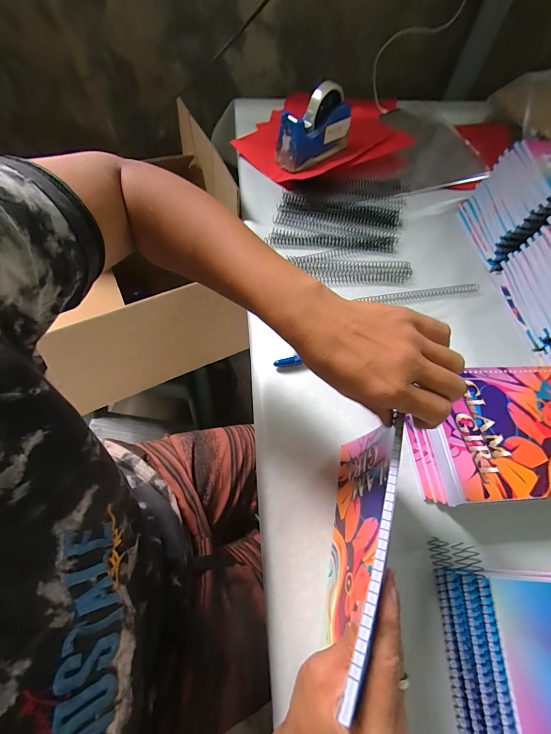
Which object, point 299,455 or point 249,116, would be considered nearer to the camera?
point 299,455

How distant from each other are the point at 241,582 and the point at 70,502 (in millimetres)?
300

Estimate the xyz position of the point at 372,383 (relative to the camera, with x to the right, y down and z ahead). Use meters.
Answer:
(0.064, 0.011, 0.207)

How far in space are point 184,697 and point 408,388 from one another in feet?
1.334

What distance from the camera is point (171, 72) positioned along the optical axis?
78.3 cm

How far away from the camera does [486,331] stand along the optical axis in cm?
48.5

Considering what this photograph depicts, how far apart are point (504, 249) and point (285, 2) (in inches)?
27.96

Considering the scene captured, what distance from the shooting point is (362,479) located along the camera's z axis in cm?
31.2

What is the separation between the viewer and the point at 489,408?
0.358 m

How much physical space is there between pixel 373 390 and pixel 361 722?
0.633 ft

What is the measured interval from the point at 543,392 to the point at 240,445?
418mm

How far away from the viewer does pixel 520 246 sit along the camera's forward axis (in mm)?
500

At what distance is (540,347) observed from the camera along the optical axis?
1.501 feet

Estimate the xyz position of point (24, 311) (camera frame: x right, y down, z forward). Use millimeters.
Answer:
(-154, -34, 194)

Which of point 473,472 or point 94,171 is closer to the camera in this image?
point 94,171

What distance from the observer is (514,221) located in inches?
19.84

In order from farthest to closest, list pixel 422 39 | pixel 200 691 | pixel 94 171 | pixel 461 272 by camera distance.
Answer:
pixel 422 39, pixel 461 272, pixel 200 691, pixel 94 171

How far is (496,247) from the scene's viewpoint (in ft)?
1.727

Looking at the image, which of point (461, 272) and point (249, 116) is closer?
point (461, 272)

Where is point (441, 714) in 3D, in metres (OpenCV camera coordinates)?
(0.146, 0.307, 0.279)

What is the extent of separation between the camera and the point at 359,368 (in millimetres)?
209

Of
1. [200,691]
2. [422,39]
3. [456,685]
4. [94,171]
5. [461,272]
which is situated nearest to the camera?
[94,171]

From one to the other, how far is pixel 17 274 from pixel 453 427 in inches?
15.67
